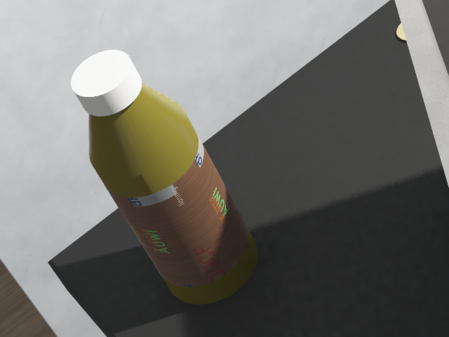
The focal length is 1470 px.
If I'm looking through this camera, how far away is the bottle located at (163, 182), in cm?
69.3 cm

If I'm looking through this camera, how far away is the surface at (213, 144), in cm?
83.4 cm

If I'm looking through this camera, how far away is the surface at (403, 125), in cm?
79.1 cm

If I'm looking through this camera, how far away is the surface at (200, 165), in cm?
70.7 cm

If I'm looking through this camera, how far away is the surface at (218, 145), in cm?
83.2 cm

